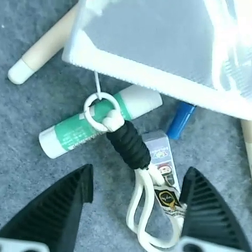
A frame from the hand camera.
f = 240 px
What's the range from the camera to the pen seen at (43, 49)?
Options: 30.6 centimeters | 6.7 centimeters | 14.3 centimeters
14.3 centimeters
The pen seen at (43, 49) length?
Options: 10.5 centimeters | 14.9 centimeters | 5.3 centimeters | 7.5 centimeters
5.3 centimeters
